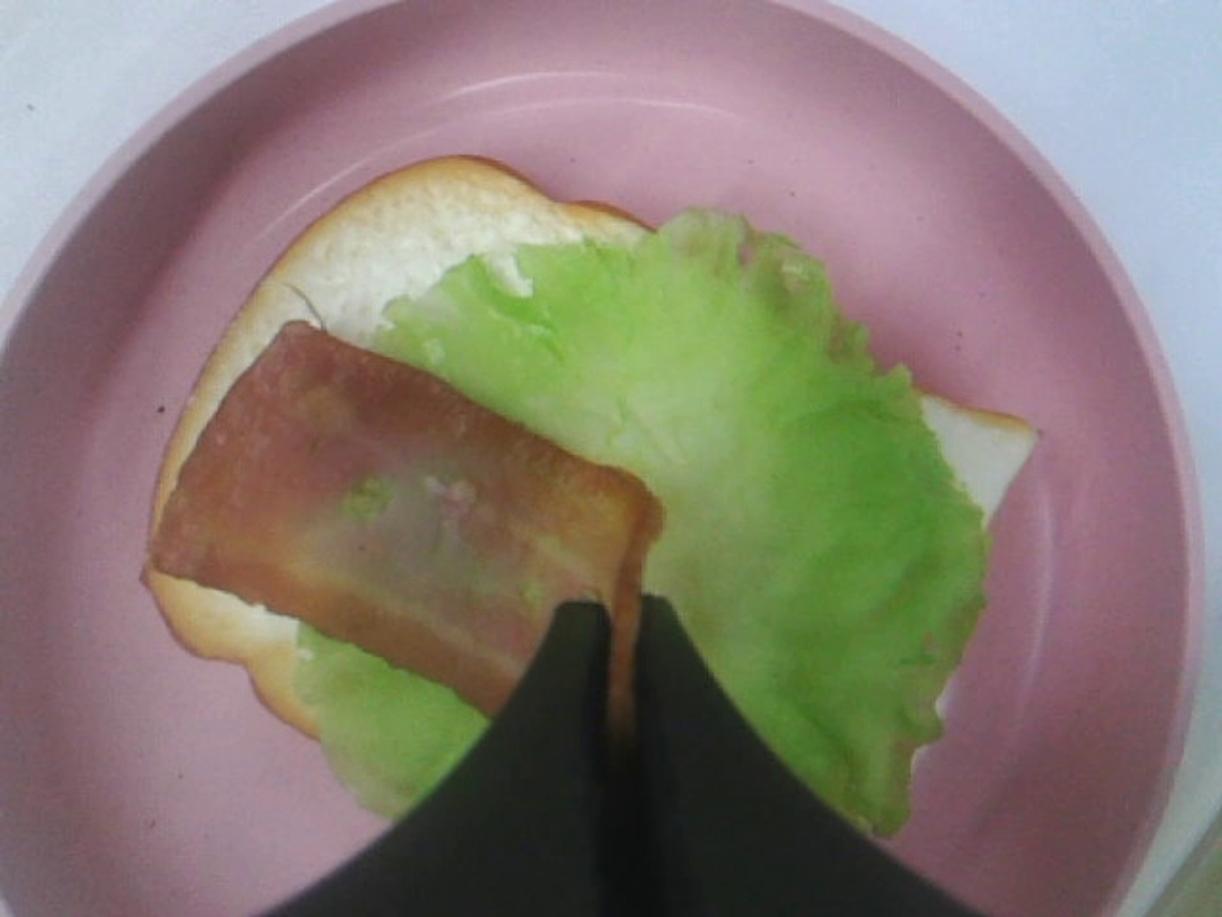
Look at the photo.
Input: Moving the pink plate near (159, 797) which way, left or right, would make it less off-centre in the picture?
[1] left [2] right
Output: [2]
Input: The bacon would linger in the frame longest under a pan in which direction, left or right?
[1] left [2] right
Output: [1]
